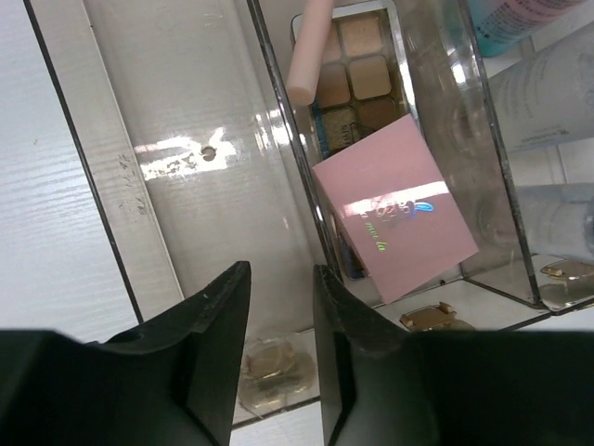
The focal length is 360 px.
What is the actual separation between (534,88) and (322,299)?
118mm

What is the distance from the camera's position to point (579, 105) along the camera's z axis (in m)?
0.123

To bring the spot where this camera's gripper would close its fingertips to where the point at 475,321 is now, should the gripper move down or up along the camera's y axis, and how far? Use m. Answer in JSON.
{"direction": "down", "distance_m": 0.025}

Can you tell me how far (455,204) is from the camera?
0.166 m

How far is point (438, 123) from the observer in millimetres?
184

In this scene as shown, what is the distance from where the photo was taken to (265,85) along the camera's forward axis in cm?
19.2

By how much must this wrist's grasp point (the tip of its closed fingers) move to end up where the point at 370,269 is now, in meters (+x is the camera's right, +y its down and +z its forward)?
(0.041, 0.002, 0.016)

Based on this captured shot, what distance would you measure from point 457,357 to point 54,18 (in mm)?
234

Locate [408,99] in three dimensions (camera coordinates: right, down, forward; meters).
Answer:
(0.057, -0.064, 0.179)

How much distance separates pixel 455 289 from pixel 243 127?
0.144 m

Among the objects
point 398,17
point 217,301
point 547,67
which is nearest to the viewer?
point 217,301

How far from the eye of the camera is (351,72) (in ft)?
0.576

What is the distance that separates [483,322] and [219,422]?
12.2 cm

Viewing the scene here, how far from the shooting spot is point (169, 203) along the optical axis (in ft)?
0.633

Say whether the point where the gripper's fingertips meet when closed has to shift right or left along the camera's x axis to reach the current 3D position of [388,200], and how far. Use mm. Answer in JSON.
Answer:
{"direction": "right", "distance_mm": 48}

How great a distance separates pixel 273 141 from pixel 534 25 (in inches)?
5.25

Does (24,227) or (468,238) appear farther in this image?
(24,227)

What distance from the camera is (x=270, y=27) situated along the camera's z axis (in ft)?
0.624

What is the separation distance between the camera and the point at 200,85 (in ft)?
0.623

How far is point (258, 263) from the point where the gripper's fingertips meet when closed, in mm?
52

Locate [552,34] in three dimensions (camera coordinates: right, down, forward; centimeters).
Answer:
(14.8, -11.0, 20.4)

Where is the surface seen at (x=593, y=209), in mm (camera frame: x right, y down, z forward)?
(116, -7, 138)

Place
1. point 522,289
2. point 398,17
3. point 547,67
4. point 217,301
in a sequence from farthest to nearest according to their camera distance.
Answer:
point 398,17
point 522,289
point 547,67
point 217,301

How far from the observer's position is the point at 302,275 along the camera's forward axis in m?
0.202

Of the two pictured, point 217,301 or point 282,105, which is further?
point 282,105

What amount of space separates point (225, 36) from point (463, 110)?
0.408 feet

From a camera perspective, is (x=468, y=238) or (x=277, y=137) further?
(x=277, y=137)
